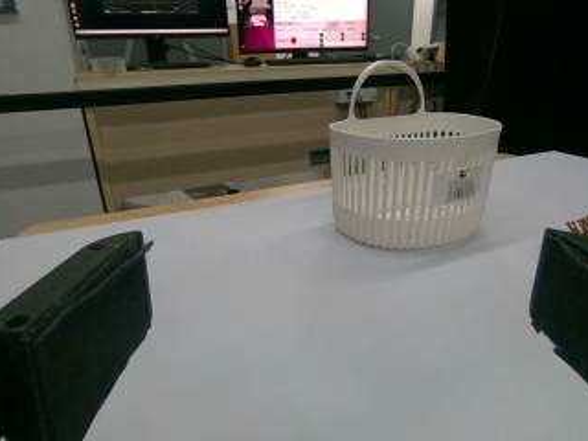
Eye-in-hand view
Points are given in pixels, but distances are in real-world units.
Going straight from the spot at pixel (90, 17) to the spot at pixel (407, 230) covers 66.4 inches.
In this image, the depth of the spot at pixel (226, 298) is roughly 11.5 inches.
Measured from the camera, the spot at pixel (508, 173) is 22.2 inches away.
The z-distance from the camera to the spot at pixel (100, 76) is 49.7 inches.
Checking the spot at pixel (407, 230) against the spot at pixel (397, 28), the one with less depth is the spot at pixel (407, 230).
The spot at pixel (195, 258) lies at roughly 13.9 inches from the camera.
